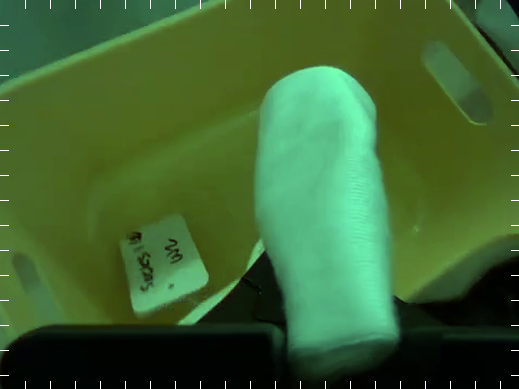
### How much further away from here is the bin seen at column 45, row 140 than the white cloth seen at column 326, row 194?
6.1 cm.

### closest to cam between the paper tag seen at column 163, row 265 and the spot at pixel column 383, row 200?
The spot at pixel column 383, row 200.

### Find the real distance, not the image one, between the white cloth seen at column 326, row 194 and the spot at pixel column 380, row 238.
1.4 cm.

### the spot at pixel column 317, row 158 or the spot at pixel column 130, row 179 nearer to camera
The spot at pixel column 317, row 158.

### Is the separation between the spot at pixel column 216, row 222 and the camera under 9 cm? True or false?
False.

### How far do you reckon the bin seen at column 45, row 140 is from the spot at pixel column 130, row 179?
5.9 cm.

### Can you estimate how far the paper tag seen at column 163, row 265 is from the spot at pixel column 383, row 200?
13.5 cm.

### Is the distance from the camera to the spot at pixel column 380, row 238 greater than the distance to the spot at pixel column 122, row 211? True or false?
False.

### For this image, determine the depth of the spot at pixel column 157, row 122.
17.5 cm.

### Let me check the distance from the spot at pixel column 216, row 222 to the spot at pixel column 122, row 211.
5.1 cm.

